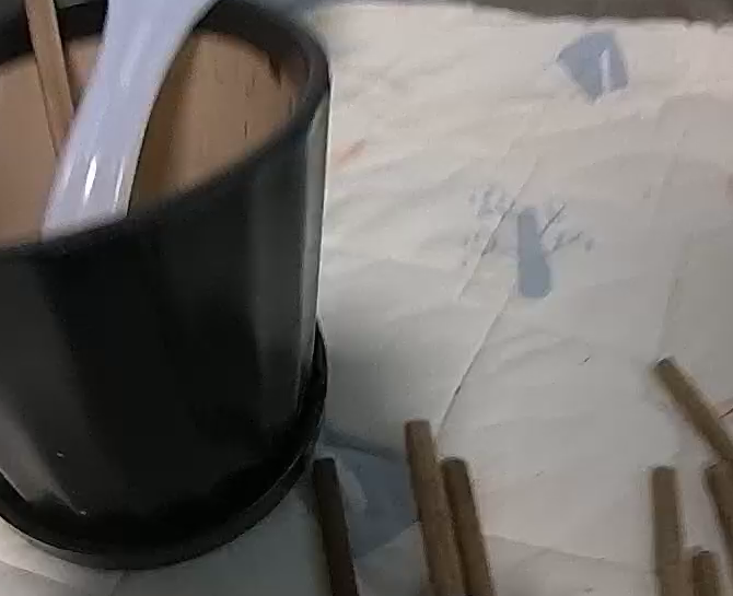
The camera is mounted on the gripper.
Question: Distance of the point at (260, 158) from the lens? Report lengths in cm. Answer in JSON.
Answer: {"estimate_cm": 10.2}

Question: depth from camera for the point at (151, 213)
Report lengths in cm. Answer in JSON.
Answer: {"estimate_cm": 9.2}

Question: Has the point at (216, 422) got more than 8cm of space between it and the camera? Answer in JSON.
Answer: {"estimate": true}

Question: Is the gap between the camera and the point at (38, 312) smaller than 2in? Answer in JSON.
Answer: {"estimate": false}

